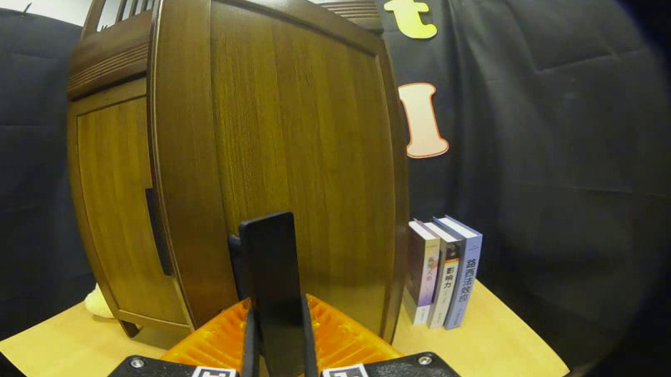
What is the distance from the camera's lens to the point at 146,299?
0.327 metres

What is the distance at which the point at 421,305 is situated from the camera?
0.540 metres

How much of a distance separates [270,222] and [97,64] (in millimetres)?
412

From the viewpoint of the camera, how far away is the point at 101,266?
0.322 m

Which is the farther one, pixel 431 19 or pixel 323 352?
pixel 431 19

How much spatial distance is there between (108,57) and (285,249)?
1.359 feet

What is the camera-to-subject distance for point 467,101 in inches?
38.47

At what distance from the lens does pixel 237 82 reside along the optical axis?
0.155 metres

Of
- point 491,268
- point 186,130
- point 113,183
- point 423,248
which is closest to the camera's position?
point 186,130

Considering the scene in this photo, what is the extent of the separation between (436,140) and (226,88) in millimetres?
1045

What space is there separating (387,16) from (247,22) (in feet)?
3.813

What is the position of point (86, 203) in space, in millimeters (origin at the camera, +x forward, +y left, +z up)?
(295, 400, -34)

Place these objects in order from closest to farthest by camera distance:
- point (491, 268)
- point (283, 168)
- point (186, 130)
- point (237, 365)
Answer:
point (237, 365) < point (186, 130) < point (283, 168) < point (491, 268)

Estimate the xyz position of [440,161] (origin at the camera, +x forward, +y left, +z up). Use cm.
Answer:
(106.4, -44.9, 12.1)

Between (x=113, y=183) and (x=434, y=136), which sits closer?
(x=113, y=183)

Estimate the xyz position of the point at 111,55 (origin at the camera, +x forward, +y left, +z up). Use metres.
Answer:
(0.243, 0.322, 0.230)

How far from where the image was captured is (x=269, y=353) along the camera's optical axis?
123mm

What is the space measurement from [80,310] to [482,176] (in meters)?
1.416

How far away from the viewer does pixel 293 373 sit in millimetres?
136

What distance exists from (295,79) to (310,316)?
7.43 inches

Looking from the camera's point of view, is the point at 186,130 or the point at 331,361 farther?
the point at 186,130

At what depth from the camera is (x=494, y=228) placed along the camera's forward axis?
86.4 cm

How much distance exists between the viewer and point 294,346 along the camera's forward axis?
0.446ft
